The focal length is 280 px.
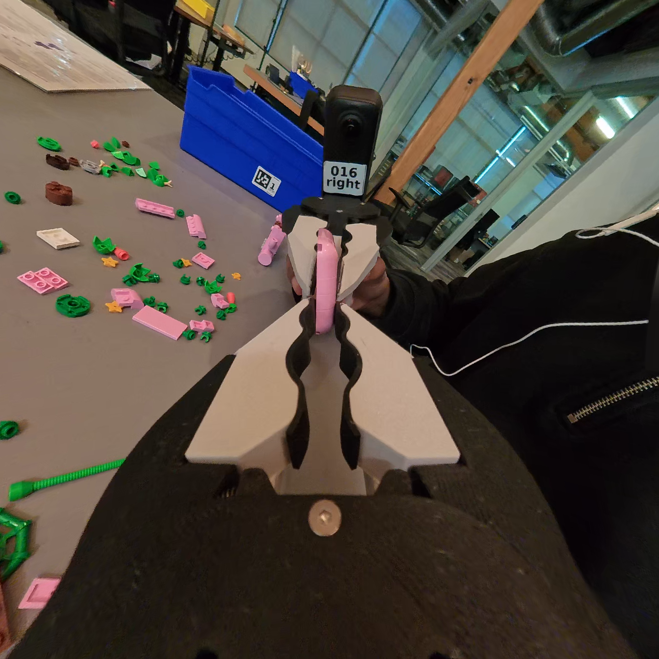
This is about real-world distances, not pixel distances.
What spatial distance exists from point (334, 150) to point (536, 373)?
0.880 ft

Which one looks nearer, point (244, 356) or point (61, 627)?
point (61, 627)

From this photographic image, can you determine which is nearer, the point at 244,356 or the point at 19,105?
the point at 244,356

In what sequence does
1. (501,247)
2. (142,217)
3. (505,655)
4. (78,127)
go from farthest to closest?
(501,247), (78,127), (142,217), (505,655)

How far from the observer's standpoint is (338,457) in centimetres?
21.7

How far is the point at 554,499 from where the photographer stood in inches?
7.88

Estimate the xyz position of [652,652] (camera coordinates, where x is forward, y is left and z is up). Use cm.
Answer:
(13.7, -16.0, -16.0)

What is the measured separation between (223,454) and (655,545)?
9.43 inches

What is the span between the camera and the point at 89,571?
4.7 centimetres

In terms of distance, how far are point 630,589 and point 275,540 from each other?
226 millimetres

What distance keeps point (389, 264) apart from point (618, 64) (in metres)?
2.786

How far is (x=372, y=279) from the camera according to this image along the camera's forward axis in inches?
10.99

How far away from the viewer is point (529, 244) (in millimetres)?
2623

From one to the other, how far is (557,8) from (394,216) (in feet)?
9.136

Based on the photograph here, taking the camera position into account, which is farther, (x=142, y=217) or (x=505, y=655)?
(x=142, y=217)

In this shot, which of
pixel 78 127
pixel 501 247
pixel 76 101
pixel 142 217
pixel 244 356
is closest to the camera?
pixel 244 356

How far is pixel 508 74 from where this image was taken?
13.510 ft

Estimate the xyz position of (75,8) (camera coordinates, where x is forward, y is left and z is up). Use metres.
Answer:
(1.379, 1.268, 1.602)

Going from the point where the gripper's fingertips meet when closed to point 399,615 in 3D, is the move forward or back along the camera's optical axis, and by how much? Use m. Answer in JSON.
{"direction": "back", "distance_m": 0.113}

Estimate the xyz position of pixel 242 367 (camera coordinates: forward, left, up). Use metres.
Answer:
(0.090, 0.028, -0.012)

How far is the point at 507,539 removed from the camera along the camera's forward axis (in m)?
0.051

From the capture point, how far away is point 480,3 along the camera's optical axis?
306.9 cm

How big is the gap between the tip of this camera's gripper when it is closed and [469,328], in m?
0.252

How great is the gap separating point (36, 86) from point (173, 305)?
1.138ft

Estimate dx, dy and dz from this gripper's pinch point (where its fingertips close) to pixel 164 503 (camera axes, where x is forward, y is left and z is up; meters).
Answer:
(-0.097, 0.033, -0.049)

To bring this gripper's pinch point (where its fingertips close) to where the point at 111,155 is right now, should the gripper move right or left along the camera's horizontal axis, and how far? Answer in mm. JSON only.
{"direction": "left", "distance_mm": 246}

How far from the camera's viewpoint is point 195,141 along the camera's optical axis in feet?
1.380
